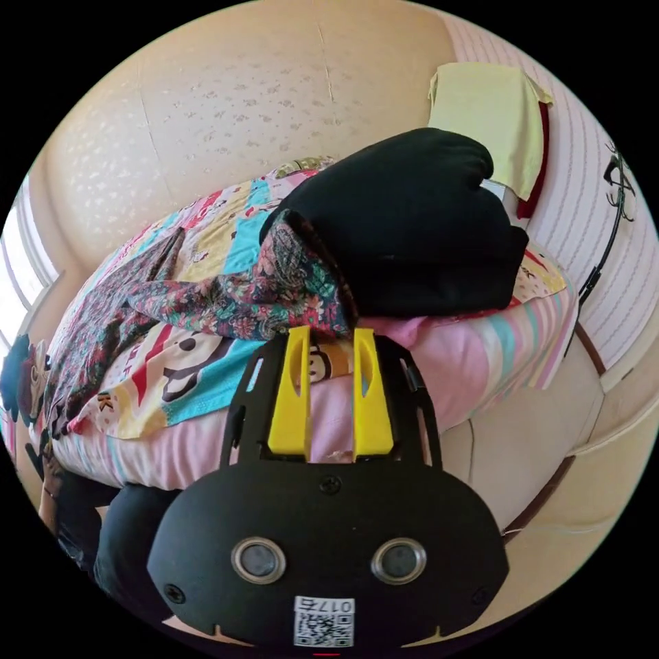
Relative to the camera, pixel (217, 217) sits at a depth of 65.7 centimetres.
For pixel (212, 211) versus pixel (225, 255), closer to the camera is pixel (225, 255).
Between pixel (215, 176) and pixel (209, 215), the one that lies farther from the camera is pixel (215, 176).
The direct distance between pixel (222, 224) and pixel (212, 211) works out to 38.7 centimetres.
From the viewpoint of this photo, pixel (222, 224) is 56.8 centimetres away.
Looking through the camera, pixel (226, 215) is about 64.2 centimetres away.
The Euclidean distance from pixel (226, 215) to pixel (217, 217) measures 5.7 centimetres.
